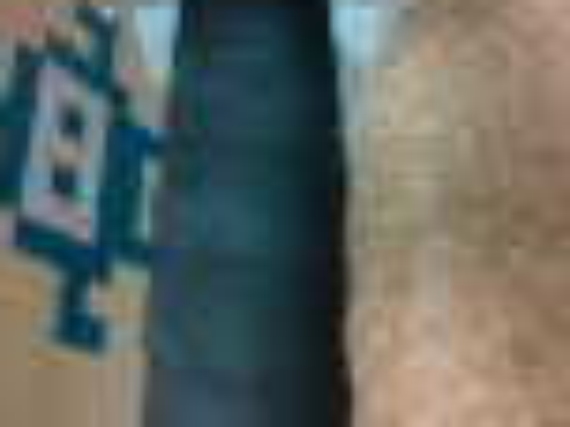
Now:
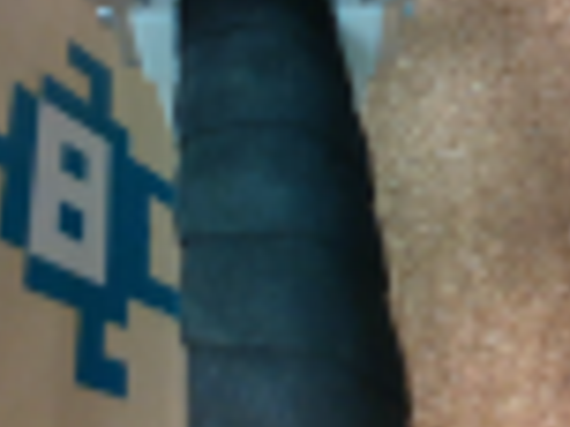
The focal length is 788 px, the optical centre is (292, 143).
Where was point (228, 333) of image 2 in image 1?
moved
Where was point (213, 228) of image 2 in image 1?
moved
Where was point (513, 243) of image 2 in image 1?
out of view
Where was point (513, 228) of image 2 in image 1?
out of view
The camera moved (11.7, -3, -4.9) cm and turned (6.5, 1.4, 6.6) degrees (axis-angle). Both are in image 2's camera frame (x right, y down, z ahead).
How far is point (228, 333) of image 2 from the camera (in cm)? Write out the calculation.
In image 1: it moved, so can't triangulate
Depth: about 11.8 cm
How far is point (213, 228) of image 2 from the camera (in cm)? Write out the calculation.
In image 1: it moved, so can't triangulate
Depth: about 12.4 cm
